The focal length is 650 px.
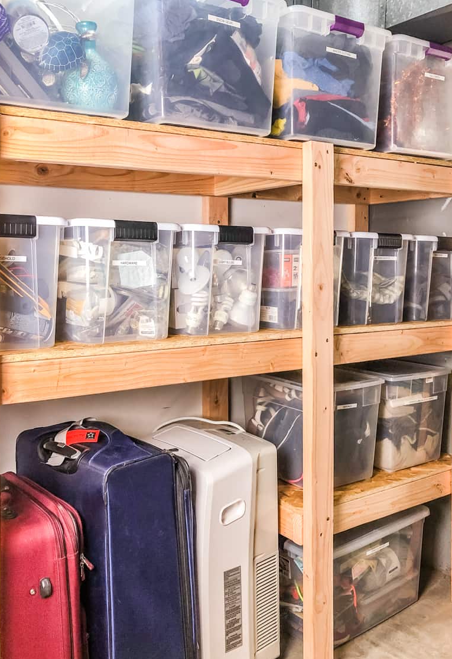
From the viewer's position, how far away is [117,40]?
150 cm

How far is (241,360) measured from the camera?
5.74 feet

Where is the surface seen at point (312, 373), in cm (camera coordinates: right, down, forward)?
(24, 12, 184)

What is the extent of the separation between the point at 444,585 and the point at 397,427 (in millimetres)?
684

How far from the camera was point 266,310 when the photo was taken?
195 cm

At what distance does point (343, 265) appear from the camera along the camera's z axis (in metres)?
2.04

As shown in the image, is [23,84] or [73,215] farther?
[73,215]

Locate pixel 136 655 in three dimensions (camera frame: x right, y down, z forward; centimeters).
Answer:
(-21, 78, 156)

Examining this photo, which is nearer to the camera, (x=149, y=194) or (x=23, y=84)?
(x=23, y=84)

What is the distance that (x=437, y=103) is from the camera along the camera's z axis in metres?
2.05

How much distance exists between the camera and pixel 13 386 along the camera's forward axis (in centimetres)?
140

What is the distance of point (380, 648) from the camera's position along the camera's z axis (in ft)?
6.59

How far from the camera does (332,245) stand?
1.84m

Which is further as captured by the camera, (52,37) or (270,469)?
(270,469)

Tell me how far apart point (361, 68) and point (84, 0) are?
2.71 ft

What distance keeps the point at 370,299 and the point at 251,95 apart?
75 cm

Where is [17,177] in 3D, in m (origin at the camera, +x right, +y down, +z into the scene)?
(-0.59, -0.43, 1.86)

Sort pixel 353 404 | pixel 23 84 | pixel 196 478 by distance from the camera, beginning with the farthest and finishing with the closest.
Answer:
pixel 353 404
pixel 196 478
pixel 23 84

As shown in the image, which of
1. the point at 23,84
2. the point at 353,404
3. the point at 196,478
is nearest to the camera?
the point at 23,84

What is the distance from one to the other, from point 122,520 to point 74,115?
0.92 m

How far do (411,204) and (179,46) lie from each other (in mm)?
1333

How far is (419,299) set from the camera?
2226mm

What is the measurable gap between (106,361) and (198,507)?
1.59 feet
